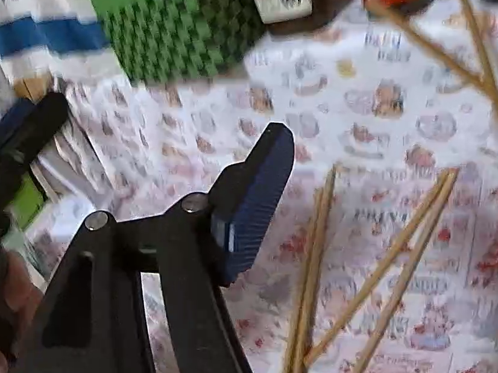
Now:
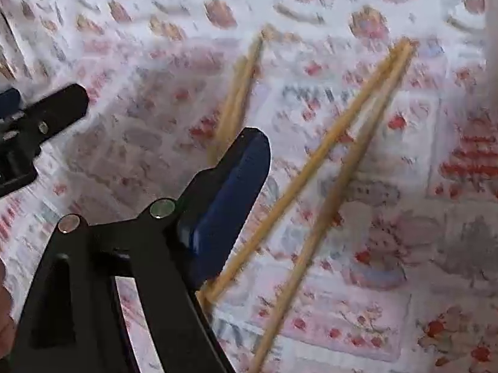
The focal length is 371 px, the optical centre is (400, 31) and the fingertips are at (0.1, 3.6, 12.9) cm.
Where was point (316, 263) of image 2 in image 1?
[386, 335]
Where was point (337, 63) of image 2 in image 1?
[396, 190]
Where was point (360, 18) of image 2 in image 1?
[412, 154]
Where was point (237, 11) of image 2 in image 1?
[311, 151]
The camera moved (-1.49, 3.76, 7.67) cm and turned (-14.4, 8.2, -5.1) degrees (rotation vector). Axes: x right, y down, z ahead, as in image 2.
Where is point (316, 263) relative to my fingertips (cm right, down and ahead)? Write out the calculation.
Match in image 1: (386, 335)
Lens distortion: too large to triangulate
Estimated depth ≈ 15.1 cm
Right of the camera ≈ -4.1 cm
Down from the camera ≈ 11.3 cm
Offset = (right, down, depth) - fingertips = (-4.1, 11.3, 15.1) - (0.1, 3.6, 12.9) = (-4.2, 7.7, 2.2) cm
Is that point where the fingertips would close? no
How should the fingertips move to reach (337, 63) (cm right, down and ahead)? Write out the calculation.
Match in image 1: (396, 190)
Lens distortion: too large to triangulate
Estimated depth ≈ 27.1 cm
Right of the camera = (x - centre x) · depth / focal length = (337 - 400) · 27.1 / 371 = -4.6 cm
Down from the camera = (y - centre y) · depth / focal length = (63 - 31) · 27.1 / 371 = 2.3 cm
Offset = (right, down, depth) - fingertips = (-4.6, 2.3, 27.1) - (0.1, 3.6, 12.9) = (-4.7, -1.3, 14.2) cm
Is that point where the fingertips would close? no
